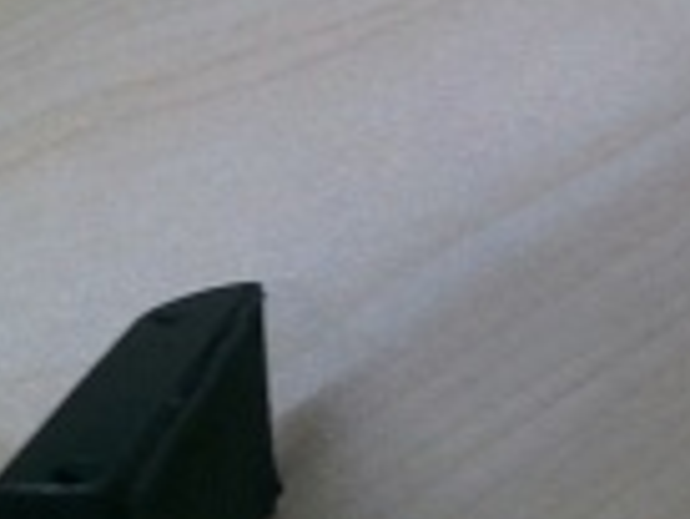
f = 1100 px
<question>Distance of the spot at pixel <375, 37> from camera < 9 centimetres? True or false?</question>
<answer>false</answer>
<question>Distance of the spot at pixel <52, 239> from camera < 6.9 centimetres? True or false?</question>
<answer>false</answer>
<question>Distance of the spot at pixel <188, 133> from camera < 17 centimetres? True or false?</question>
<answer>true</answer>
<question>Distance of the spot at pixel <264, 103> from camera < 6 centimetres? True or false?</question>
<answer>false</answer>
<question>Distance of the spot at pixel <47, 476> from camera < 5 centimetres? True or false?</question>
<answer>false</answer>
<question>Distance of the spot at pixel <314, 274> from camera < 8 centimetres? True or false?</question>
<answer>false</answer>
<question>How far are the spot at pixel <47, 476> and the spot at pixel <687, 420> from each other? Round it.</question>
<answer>approx. 7 centimetres</answer>
